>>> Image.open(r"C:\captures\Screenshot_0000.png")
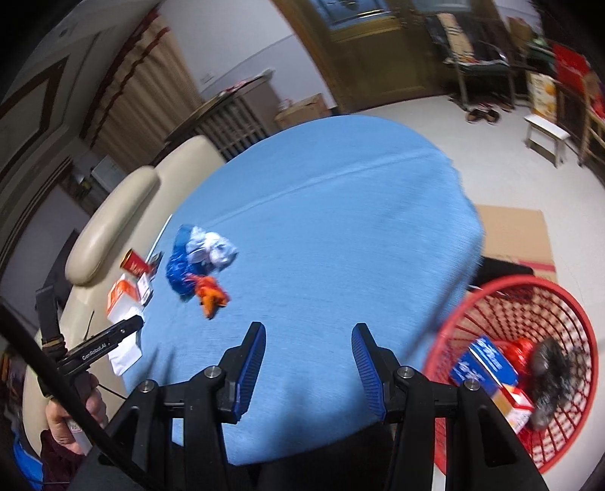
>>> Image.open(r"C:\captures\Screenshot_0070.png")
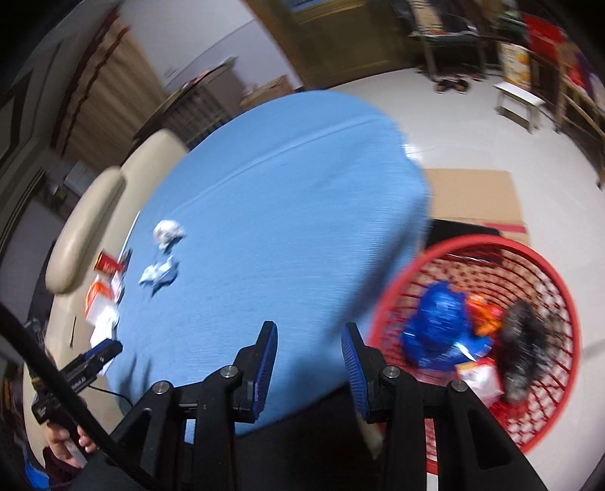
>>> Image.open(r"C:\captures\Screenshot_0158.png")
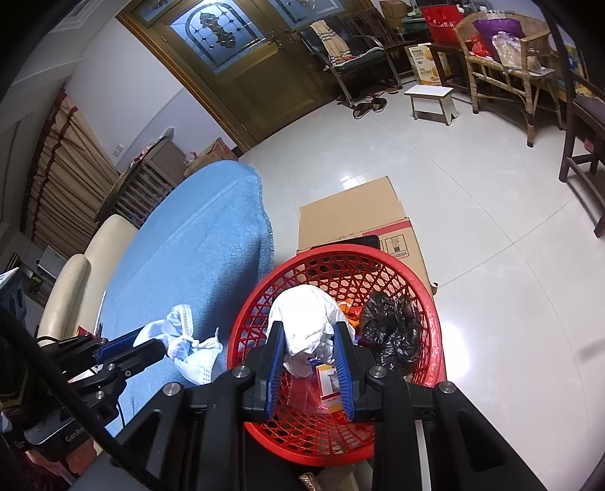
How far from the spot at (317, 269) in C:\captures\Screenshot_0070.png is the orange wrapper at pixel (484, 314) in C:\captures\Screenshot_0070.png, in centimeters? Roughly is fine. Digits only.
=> 21
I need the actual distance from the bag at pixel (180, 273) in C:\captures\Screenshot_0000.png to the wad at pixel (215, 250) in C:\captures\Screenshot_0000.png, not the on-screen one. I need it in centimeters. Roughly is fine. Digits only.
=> 7
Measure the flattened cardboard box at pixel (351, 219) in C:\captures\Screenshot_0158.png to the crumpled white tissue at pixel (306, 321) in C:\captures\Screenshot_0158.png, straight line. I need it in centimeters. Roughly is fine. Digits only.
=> 37
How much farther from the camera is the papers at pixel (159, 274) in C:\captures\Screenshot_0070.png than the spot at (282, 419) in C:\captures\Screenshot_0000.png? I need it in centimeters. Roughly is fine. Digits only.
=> 13
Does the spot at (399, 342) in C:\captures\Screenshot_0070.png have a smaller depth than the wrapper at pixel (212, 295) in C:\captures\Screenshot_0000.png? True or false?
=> true
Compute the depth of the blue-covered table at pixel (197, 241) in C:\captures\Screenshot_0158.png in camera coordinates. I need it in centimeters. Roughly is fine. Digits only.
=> 37
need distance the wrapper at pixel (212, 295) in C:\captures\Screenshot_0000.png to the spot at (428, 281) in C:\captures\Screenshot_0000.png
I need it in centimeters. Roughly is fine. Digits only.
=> 26
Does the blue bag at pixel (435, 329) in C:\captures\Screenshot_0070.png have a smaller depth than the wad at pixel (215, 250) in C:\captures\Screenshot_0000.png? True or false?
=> true
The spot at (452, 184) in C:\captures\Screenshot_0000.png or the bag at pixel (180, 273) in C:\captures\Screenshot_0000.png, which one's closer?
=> spot at (452, 184) in C:\captures\Screenshot_0000.png
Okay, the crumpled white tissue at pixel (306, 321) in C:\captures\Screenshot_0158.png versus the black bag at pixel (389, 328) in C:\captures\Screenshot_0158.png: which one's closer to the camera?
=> crumpled white tissue
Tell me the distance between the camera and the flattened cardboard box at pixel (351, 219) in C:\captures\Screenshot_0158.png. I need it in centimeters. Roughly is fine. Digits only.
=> 46
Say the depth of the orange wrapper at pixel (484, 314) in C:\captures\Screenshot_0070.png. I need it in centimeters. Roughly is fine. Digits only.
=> 21
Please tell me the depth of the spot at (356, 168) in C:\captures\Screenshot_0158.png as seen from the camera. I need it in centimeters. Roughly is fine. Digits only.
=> 126
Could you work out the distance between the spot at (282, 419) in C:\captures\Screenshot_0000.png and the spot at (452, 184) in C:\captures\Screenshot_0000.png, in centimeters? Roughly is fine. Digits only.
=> 33
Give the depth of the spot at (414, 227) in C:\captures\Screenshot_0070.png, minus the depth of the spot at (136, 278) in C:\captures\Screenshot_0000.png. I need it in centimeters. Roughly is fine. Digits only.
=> -30
